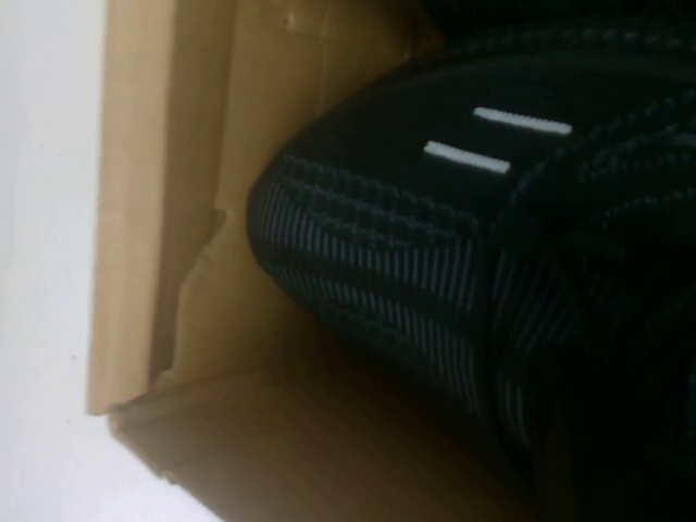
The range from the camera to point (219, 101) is 0.195m.
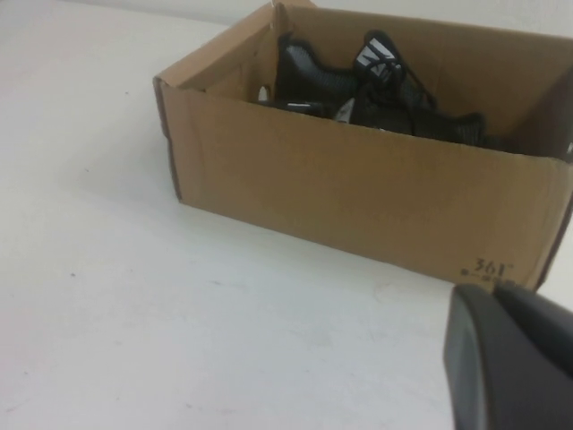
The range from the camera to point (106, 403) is 0.350m.
